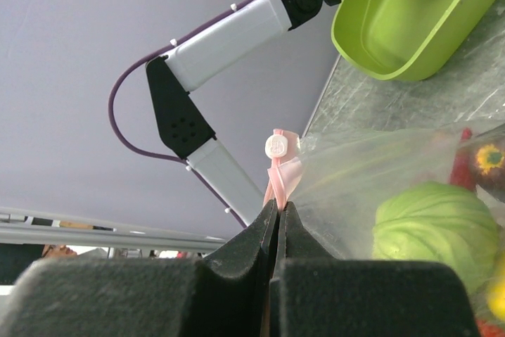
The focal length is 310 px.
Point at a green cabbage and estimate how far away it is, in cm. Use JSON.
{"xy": [437, 227], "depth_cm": 26.1}
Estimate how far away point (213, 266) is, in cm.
7.0
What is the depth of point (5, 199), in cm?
67.8
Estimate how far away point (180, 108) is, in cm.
39.7
